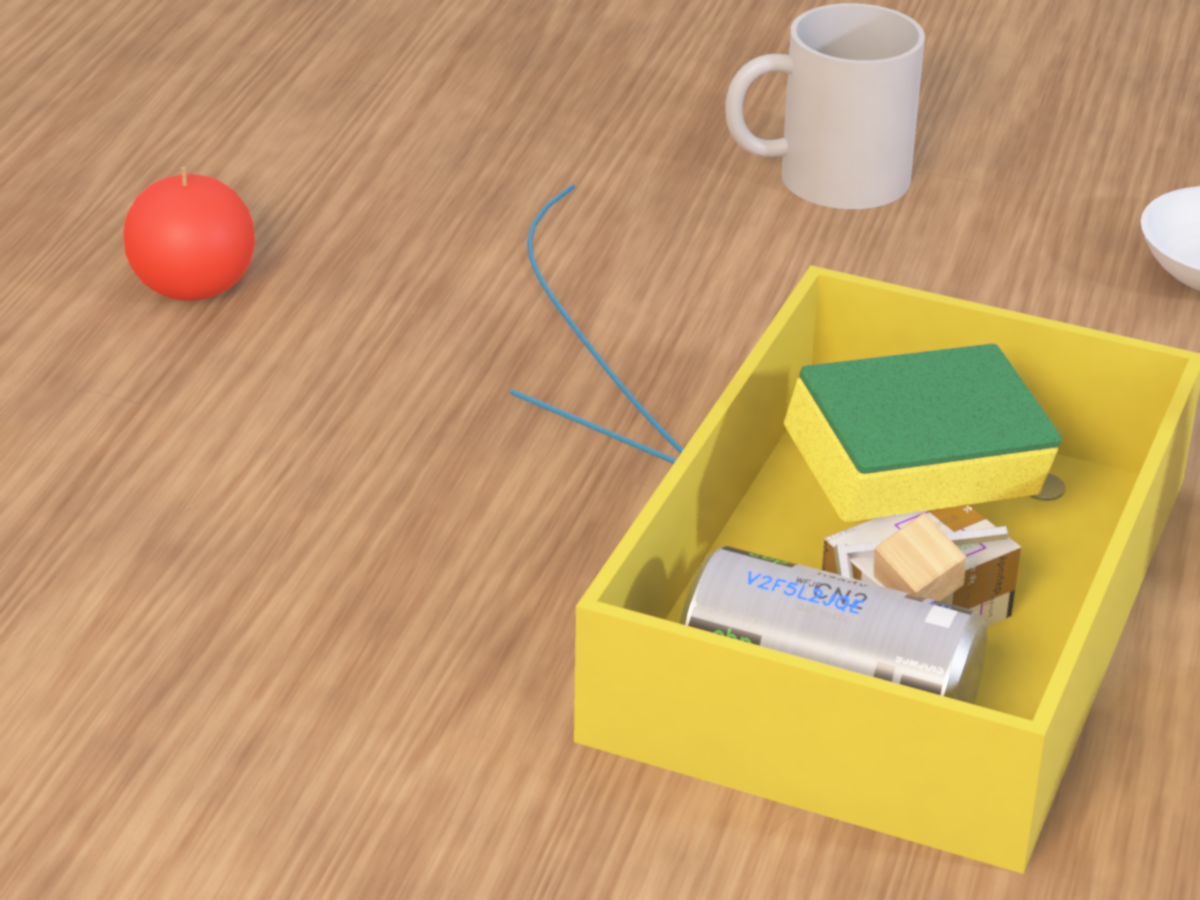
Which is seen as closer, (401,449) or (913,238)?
(401,449)

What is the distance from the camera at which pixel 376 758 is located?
1125 mm

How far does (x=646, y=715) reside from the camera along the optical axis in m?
1.11

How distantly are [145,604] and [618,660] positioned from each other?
24.3cm

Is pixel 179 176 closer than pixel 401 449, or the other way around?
pixel 401 449

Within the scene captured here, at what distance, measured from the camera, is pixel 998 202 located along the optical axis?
152.7cm

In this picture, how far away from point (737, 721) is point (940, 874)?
104 millimetres

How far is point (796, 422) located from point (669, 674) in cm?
17.3

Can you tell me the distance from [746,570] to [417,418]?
0.27 meters

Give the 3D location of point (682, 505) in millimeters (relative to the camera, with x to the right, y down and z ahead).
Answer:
(37, 25, 1183)

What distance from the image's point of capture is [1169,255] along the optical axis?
142.5cm

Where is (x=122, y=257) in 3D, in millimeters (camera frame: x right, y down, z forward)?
(-265, -107, 1460)

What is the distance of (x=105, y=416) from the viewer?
1.33 m

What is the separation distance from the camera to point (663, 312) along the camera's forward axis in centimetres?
142.3

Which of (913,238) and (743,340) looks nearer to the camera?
(743,340)

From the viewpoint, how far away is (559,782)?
1.11 m

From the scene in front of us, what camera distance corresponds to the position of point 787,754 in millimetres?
1091
